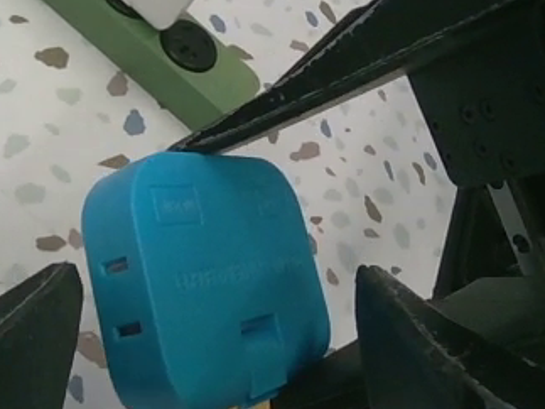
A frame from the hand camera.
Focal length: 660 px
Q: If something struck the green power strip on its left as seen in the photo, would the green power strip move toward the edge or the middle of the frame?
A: the middle
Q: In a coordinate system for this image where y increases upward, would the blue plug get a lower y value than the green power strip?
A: yes
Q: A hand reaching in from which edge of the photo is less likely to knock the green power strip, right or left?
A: right
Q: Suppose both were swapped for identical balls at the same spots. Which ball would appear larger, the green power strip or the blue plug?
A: the blue plug
